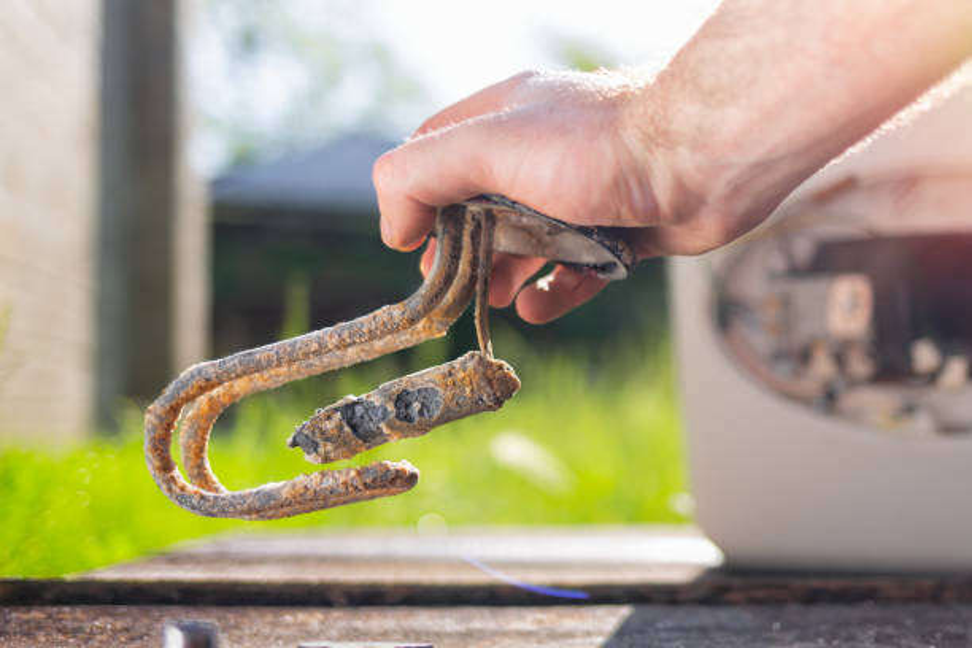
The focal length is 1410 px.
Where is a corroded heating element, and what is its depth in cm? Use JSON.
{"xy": [369, 343], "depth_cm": 49.4}
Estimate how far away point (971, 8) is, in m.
0.45
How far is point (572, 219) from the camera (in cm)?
51.0
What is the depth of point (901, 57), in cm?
46.1
